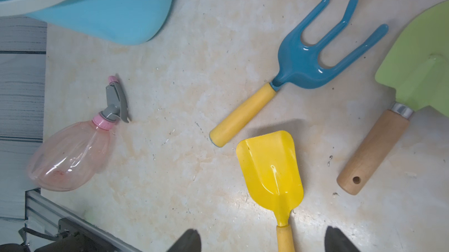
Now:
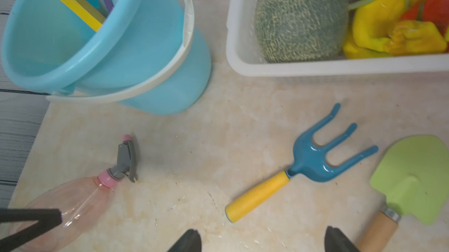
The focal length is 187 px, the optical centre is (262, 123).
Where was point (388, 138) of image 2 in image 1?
[404, 15]
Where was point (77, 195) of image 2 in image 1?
[77, 138]
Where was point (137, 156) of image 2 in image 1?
[127, 97]
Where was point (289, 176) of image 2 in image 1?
[276, 88]
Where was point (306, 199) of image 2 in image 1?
[297, 112]
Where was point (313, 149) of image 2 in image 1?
[303, 50]
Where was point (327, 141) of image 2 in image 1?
[321, 36]
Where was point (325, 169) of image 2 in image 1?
[319, 72]
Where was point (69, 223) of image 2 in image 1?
[77, 162]
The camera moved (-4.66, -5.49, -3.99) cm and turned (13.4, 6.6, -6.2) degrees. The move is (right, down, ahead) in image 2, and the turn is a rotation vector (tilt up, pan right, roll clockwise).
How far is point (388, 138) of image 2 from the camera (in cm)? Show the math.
Match in image 1: (404, 15)
Lens distortion: small, but non-square pixels can throw off triangulation
Depth ≈ 24.6 cm
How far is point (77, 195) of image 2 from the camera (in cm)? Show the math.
Match in image 1: (77, 138)
Lens distortion: small, but non-square pixels can throw off triangulation
Depth ≈ 30.8 cm
